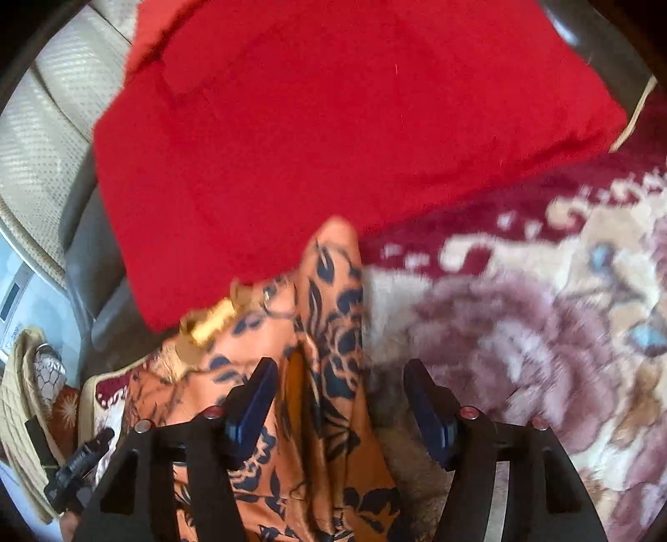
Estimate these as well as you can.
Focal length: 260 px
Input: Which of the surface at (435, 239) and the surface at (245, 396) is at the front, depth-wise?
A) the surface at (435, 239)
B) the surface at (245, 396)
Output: B)
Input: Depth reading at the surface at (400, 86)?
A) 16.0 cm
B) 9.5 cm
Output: A)
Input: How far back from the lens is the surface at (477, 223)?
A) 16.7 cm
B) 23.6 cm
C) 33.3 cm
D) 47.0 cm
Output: A)
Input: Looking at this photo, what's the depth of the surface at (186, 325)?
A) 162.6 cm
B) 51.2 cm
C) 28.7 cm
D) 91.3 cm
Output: C)
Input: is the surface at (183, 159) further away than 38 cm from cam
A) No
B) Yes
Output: A)
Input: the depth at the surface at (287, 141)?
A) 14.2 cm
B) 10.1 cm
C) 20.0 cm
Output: C)
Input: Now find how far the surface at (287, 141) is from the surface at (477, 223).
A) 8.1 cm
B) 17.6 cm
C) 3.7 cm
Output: B)
